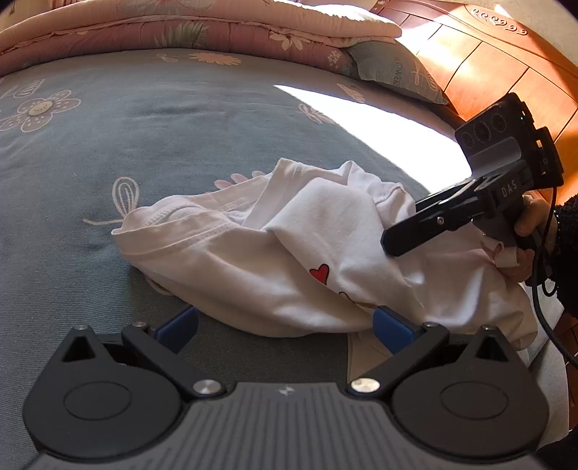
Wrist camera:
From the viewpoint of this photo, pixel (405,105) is 799 mm away.
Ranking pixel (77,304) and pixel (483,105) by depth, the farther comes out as pixel (483,105).
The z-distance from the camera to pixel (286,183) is 218 mm.
